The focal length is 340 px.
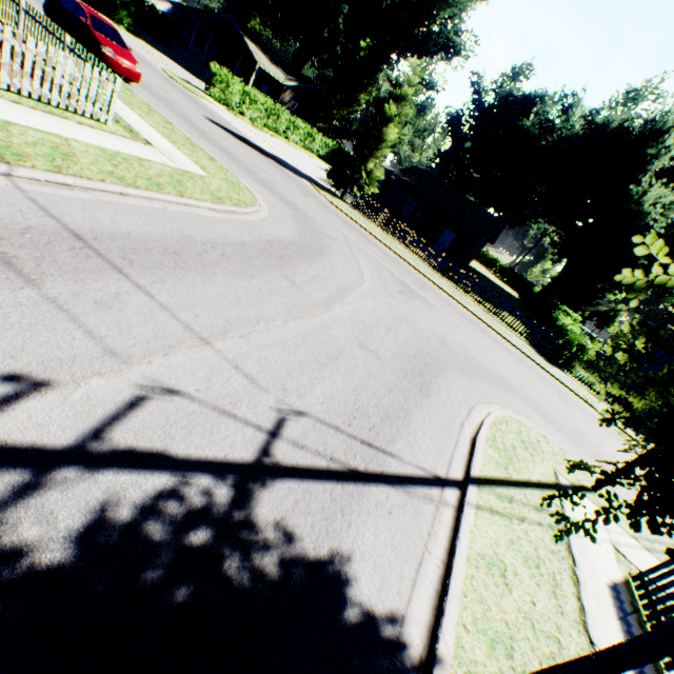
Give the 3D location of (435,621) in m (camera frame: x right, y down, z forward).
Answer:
(1.06, 3.07, 3.63)

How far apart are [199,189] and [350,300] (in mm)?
5332

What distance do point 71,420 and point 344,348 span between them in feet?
16.2

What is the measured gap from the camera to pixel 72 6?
1433 cm

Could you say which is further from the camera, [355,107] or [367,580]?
[355,107]

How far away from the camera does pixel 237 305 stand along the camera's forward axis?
6.21m

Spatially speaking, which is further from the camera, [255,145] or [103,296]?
[255,145]

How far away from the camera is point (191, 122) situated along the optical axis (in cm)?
1641

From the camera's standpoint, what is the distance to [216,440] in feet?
12.6

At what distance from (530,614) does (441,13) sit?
57.1m

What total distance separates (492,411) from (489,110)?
54.4 m

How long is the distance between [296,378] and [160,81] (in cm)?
2441

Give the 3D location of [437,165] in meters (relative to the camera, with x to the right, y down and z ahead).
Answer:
(16.85, -28.68, 56.47)

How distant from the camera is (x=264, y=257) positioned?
28.5ft

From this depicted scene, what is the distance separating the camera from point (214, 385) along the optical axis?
4.44 m

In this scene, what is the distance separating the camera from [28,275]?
4.16 metres

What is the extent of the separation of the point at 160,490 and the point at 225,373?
1850 millimetres

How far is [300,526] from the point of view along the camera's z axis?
3.61 m

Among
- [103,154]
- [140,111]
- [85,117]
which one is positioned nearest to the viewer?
[103,154]

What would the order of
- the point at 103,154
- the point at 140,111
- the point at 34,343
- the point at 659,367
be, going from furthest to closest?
the point at 659,367 > the point at 140,111 > the point at 103,154 > the point at 34,343

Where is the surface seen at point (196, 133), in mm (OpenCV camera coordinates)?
(-6388, -9259, 15312)

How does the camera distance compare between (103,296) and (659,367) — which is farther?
(659,367)

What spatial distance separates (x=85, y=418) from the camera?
3242 millimetres
